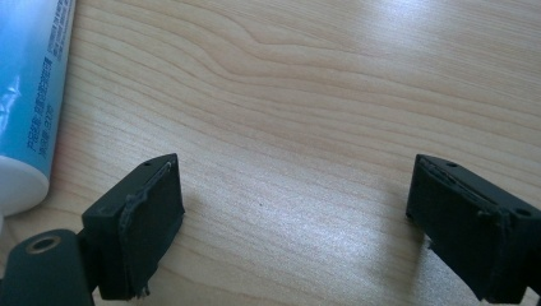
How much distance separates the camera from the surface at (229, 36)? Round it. 15 cm.
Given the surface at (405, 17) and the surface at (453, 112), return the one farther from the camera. The surface at (405, 17).
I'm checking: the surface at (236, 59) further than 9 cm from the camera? Yes.
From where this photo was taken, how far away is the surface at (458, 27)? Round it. 15 cm.
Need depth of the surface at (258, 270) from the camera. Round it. 9 cm.
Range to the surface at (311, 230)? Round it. 10 cm.
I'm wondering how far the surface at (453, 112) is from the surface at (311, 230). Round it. 8 cm.
